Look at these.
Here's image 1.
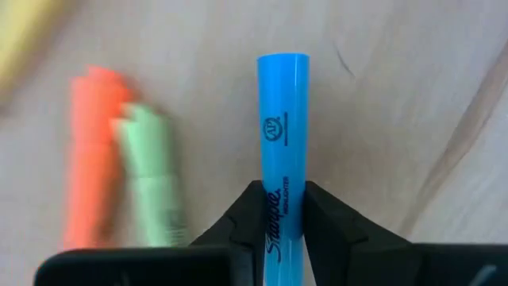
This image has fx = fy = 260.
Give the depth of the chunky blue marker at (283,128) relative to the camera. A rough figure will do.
approximately 9 cm

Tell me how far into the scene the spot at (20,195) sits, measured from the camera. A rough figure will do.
approximately 13 cm

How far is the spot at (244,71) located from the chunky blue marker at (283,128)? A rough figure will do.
approximately 4 cm

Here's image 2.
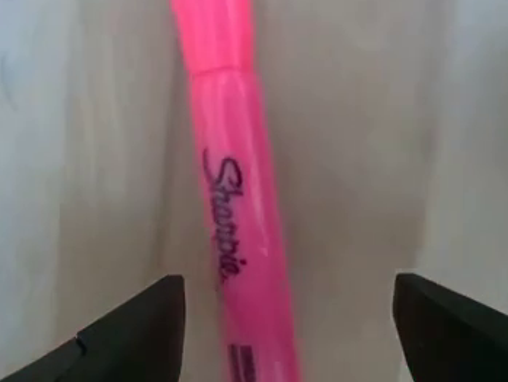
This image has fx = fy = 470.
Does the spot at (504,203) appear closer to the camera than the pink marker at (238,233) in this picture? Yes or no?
no

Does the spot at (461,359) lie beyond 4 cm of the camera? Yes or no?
yes

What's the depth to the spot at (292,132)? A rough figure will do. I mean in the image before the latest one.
approximately 9 cm

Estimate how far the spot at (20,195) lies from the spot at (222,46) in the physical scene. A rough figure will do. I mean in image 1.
approximately 13 cm

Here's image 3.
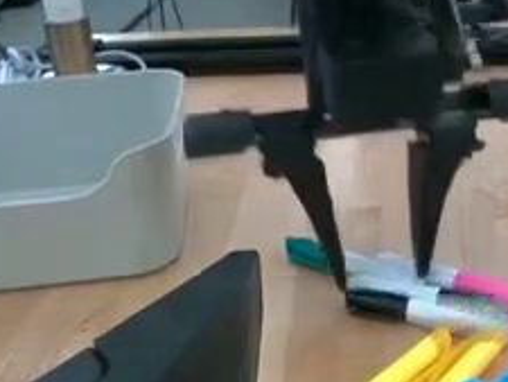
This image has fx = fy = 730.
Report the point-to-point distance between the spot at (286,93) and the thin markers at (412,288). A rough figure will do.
approximately 36 cm

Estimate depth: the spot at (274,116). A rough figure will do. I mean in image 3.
approximately 35 cm

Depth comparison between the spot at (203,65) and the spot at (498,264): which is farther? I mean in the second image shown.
the spot at (498,264)

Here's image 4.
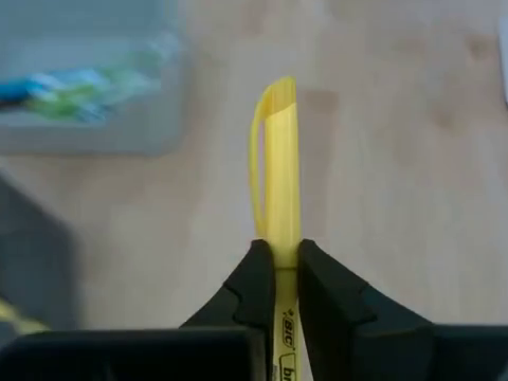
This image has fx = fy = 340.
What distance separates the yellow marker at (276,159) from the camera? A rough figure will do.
approximately 10 cm

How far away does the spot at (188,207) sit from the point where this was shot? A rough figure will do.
approximately 26 cm

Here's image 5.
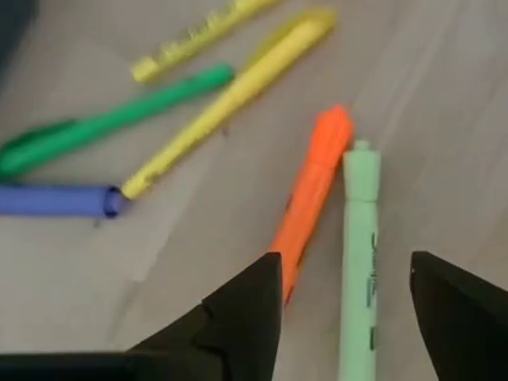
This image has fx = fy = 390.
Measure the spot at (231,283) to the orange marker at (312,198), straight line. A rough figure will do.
approximately 11 cm

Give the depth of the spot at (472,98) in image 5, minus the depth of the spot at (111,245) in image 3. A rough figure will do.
-24 cm

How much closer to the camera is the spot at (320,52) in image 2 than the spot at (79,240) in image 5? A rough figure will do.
11 cm

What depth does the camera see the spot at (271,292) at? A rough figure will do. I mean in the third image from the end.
approximately 41 cm

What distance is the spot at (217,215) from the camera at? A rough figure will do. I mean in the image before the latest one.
approximately 25 cm

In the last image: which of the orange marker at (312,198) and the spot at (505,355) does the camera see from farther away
the orange marker at (312,198)

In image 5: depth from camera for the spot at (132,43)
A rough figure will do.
approximately 22 cm

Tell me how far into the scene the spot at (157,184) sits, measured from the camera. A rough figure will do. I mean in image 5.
approximately 22 cm

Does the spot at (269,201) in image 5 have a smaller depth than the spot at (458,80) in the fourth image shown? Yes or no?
yes

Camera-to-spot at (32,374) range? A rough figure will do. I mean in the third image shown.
approximately 37 cm

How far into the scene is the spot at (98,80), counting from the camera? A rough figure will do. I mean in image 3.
approximately 52 cm

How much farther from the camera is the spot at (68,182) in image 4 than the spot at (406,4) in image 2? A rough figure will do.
14 cm

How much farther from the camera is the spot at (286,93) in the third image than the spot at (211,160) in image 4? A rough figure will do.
43 cm

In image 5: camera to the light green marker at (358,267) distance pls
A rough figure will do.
approximately 19 cm

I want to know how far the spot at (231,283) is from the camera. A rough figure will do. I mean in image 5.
approximately 9 cm

